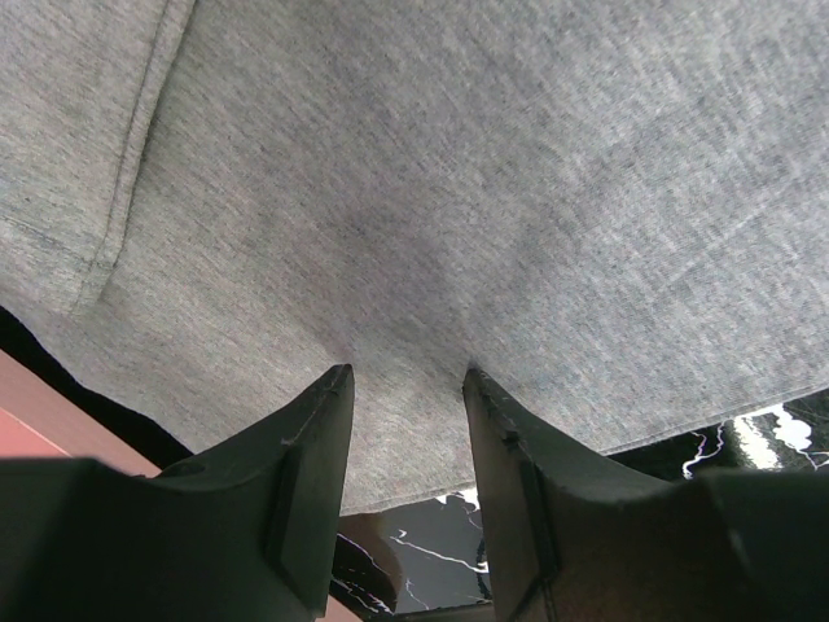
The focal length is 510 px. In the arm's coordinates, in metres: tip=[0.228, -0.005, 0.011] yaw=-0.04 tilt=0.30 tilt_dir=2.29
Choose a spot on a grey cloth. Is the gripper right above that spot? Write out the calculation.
Grey cloth: pixel (562, 195)
Spot straight below the gripper: (413, 371)
Gap right in the picture: about 0.033 m
Gap up in the picture: about 0.060 m
Picture right, in the arm's axes = (cos(yaw), sin(yaw)) = (cos(-0.04), sin(-0.04)) = (0.999, -0.040)
Picture up, in the arm's axes = (-sin(yaw), cos(yaw)) = (0.040, 0.999)
Move = gap right * picture right + gap up * picture up = 0.033 * (0.999, -0.040) + 0.060 * (0.040, 0.999) = (0.035, 0.059) m
New position = tip + move = (0.228, -0.005) + (0.035, 0.059) = (0.263, 0.054) m
Length of the move = sqrt(0.035^2 + 0.059^2) = 0.069 m
Lined up (within 0.02 m)? 0.069 >= 0.02, so no
